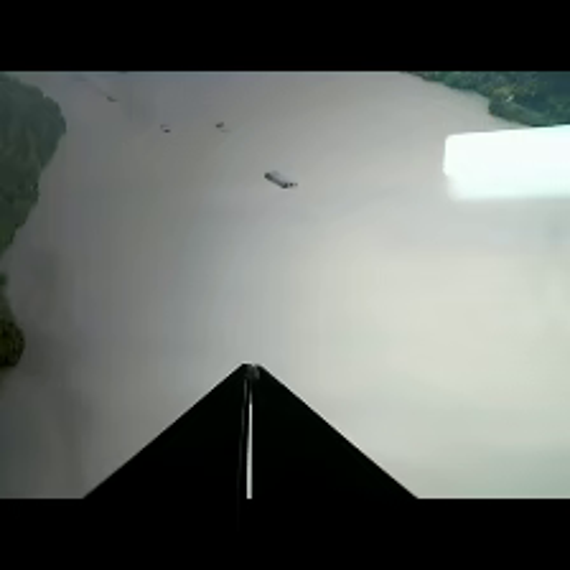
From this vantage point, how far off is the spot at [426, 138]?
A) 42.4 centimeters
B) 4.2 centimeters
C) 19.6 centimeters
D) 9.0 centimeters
A)
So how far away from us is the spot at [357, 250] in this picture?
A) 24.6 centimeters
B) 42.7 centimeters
B)
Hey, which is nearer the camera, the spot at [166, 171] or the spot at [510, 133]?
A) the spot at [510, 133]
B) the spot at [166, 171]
A)
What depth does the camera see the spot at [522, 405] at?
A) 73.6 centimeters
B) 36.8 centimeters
B)
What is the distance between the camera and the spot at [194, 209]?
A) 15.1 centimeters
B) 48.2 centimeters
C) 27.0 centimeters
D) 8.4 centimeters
B)
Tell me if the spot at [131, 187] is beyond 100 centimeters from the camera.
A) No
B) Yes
A)
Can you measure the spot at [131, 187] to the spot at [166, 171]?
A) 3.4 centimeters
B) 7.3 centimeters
A)
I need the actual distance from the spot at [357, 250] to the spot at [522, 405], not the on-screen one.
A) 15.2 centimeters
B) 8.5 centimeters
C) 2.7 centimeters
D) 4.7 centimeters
A)
